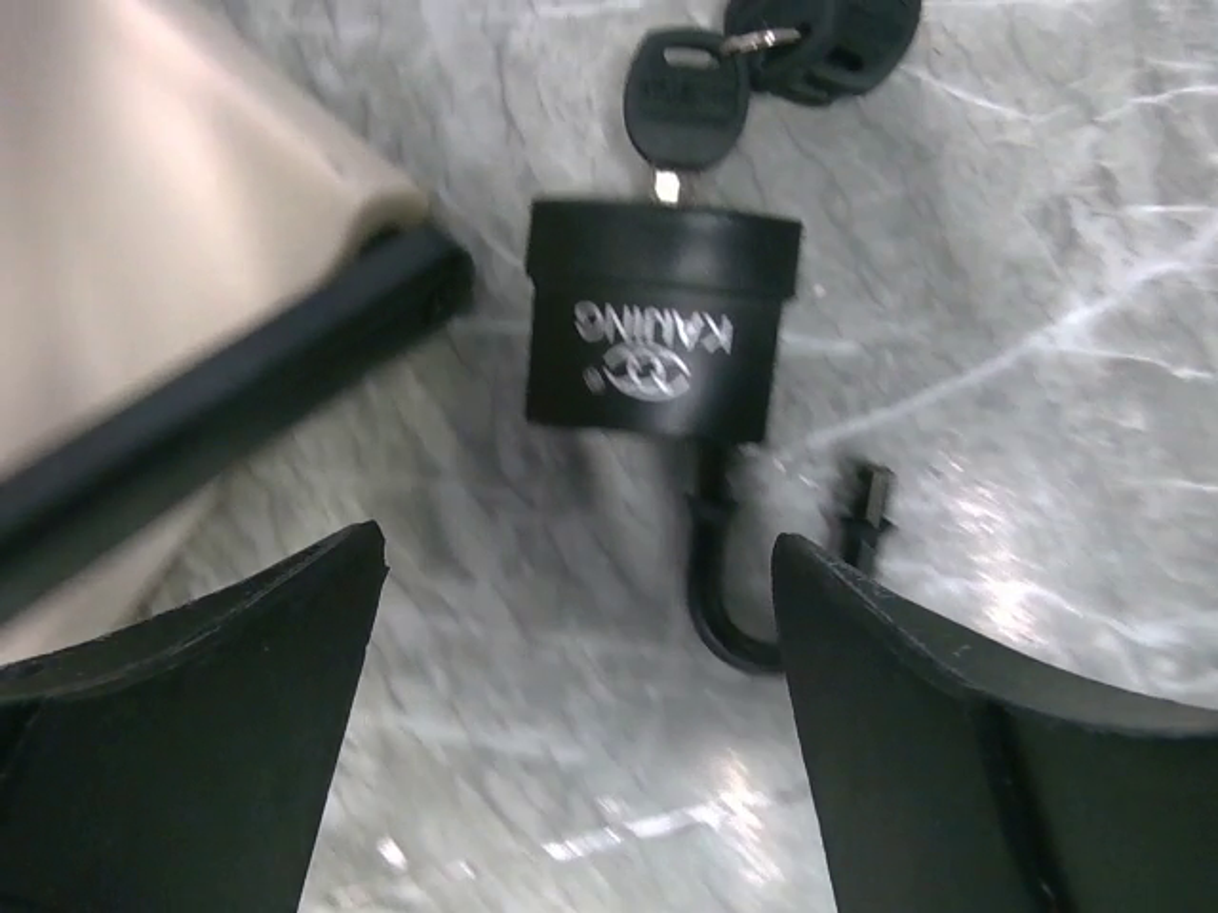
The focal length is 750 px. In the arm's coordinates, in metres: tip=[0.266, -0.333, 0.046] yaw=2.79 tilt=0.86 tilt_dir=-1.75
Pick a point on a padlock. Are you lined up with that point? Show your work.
Padlock: at (655, 314)
Going straight down, the gripper lands at: (610, 529)
Offset right in the picture ≈ 0.014 m
Offset up in the picture ≈ 0.048 m
Picture right, in the arm's axes = (cos(yaw), sin(yaw)) = (cos(2.79), sin(2.79)) = (-0.939, 0.344)
Picture up, in the arm's axes = (-sin(yaw), cos(yaw)) = (-0.344, -0.939)
Move = offset right × picture right + offset up × picture up = 0.014 × (-0.939, 0.344) + 0.048 × (-0.344, -0.939) = (-0.030, -0.040) m
Target = tip + move = (0.266, -0.333) + (-0.030, -0.040) = (0.236, -0.373) m
Length of the move = √((-0.030)² + (-0.040)²) = 0.050 m
Lined up (within 0.02 m)? 0.050 ≥ 0.02, so no
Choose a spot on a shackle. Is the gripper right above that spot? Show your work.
Shackle: at (718, 569)
Going straight down, the gripper lands at: (610, 529)
Offset right in the picture ≈ 0.026 m
Offset up in the picture ≈ -0.007 m
Picture right, in the arm's axes = (cos(yaw), sin(yaw)) = (cos(2.79), sin(2.79)) = (-0.939, 0.344)
Picture up, in the arm's axes = (-sin(yaw), cos(yaw)) = (-0.344, -0.939)
Move = offset right × picture right + offset up × picture up = 0.026 × (-0.939, 0.344) + (-0.007) × (-0.344, -0.939) = (-0.022, 0.016) m
Target = tip + move = (0.266, -0.333) + (-0.022, 0.016) = (0.244, -0.317) m
Length of the move = √((-0.022)² + 0.016²) = 0.027 m
Lined up (within 0.02 m)? 0.027 ≥ 0.02, so no
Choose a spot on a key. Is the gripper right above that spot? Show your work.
Key: at (684, 103)
Going straight down, the gripper lands at: (610, 529)
Offset right in the picture ≈ 0.018 m
Offset up in the picture ≈ 0.093 m
Picture right, in the arm's axes = (cos(yaw), sin(yaw)) = (cos(2.79), sin(2.79)) = (-0.939, 0.344)
Picture up, in the arm's axes = (-sin(yaw), cos(yaw)) = (-0.344, -0.939)
Move = offset right × picture right + offset up × picture up = 0.018 × (-0.939, 0.344) + 0.093 × (-0.344, -0.939) = (-0.049, -0.081) m
Target = tip + move = (0.266, -0.333) + (-0.049, -0.081) = (0.217, -0.414) m
Length of the move = √((-0.049)² + (-0.081)²) = 0.095 m
Lined up (within 0.02 m)? 0.095 ≥ 0.02, so no
